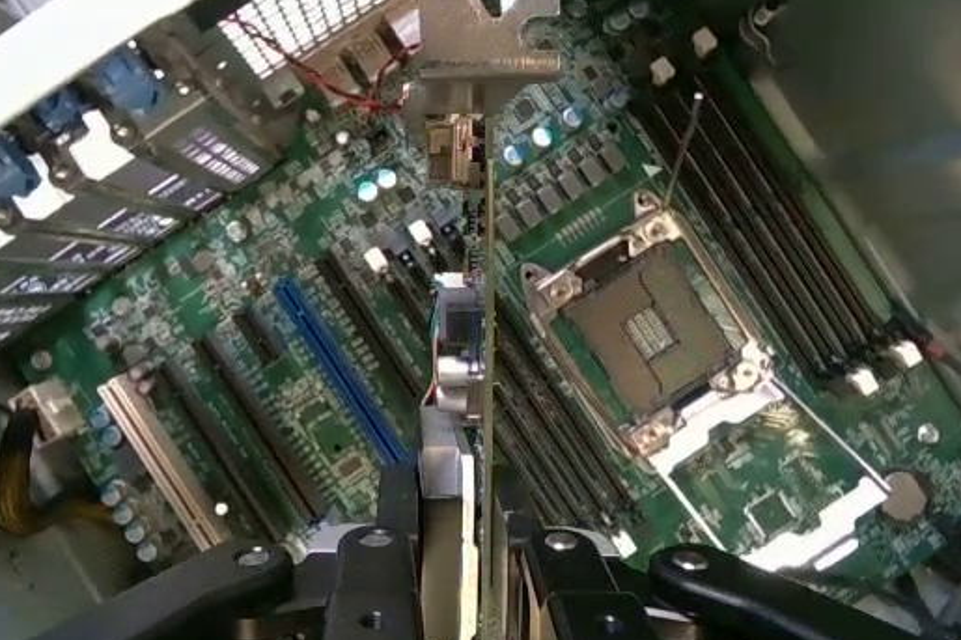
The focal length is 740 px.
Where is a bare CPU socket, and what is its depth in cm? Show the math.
Pixel: (646, 323)
Edges: (616, 276), (692, 389)
Span in the image = sqrt((692 - 616)^2 + (389 - 276)^2) = 136 px
True span: about 5.6 cm
Distance = focal length * true span / span in the image = 740 * 5.6 / 136 = 30.5 cm
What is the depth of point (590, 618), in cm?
8.6
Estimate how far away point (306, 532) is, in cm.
30.4
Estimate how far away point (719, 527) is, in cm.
30.2
